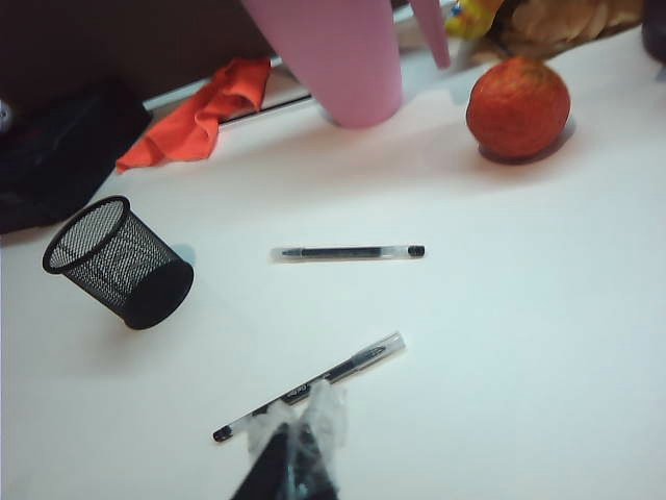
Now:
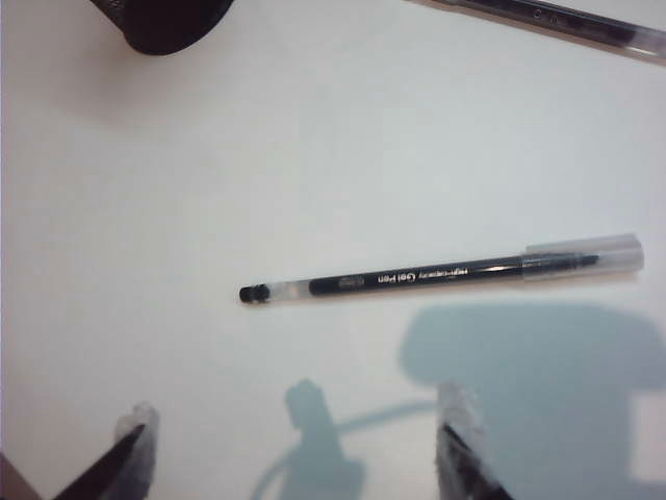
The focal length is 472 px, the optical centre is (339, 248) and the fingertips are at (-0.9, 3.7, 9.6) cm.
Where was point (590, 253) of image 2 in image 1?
[380, 344]
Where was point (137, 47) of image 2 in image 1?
[133, 325]
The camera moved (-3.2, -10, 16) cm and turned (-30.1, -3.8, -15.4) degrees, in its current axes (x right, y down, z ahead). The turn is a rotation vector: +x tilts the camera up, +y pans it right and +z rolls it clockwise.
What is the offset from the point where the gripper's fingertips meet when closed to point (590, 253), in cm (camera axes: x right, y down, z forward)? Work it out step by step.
In image 1: (380, 344)
Lens distortion: small
With the camera's turn undone = (380, 344) rotated by (30.1, 3.8, 15.4) degrees = (420, 105)
Shift in x = 420 - 590 = -170 px
Pixels from centre = 420 - 339 = 81 px
Depth = (focal length · move right - pixels from centre · move ahead) / shift = (472 · (-3.2) - 81 · 16) / (-170) = (-1510.4 - 1296) / (-170) = -2806.4 / (-170) = 16.5 cm
Right of the camera = (x - centre x) · depth / focal length = (590 - 339) · 16.5 / 472 = 8.8 cm
Down from the camera = (y - centre y) · depth / focal length = (253 - 248) · 16.5 / 472 = 0.2 cm
Offset = (right, down, depth) - fingertips = (8.8, 0.2, 16.5) - (-0.9, 3.7, 9.6) = (9.7, -3.5, 6.9) cm
Is that point where the fingertips would close? no
